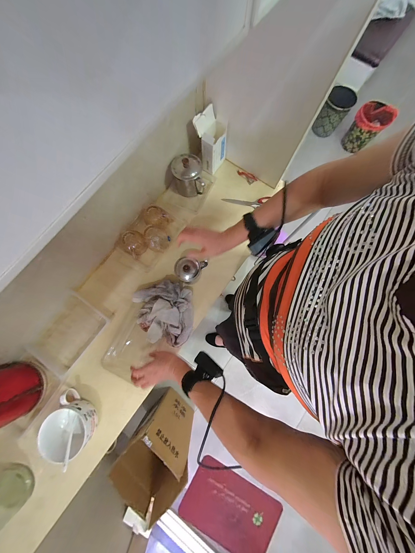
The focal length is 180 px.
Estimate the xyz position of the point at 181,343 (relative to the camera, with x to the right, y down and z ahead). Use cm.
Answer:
(-8.2, 21.3, 58.6)

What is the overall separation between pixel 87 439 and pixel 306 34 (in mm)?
1031

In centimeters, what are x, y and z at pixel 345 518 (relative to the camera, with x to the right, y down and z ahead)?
(11.0, 19.2, 14.7)

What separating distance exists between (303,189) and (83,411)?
0.78 m

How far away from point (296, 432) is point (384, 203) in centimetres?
33.9

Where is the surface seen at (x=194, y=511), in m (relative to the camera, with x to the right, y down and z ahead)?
(-0.079, 1.474, 1.156)

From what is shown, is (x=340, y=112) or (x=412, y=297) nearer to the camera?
(x=412, y=297)

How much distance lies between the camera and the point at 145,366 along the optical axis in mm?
489

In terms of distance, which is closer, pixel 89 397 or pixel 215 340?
pixel 89 397

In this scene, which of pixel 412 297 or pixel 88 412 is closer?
pixel 412 297

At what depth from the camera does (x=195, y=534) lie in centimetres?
112.5

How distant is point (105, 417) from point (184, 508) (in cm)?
119.7

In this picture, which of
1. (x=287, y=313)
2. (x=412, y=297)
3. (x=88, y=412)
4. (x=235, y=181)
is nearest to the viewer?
(x=412, y=297)

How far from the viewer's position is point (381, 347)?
0.499 feet

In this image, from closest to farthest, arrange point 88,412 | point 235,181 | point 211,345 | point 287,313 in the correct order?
point 287,313 → point 88,412 → point 235,181 → point 211,345

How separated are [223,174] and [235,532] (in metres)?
2.01

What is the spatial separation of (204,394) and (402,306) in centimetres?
36.2

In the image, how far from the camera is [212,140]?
1.920 ft

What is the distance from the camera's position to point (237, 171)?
726 millimetres

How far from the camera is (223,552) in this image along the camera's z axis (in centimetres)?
110.2

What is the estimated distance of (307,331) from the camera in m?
0.20

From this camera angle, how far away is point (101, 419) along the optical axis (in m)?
0.56

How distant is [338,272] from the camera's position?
208mm
